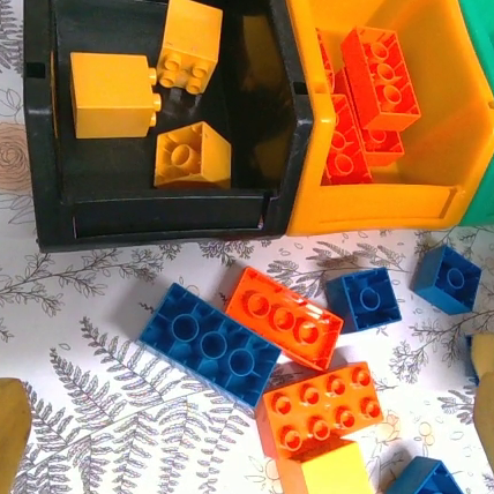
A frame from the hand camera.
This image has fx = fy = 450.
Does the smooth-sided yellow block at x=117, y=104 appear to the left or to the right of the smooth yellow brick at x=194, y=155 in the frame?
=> Left
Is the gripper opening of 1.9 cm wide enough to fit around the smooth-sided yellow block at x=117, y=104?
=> No
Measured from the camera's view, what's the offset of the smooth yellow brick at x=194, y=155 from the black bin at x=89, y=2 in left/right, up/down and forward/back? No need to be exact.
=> Right by 7 cm, down by 10 cm and back by 3 cm
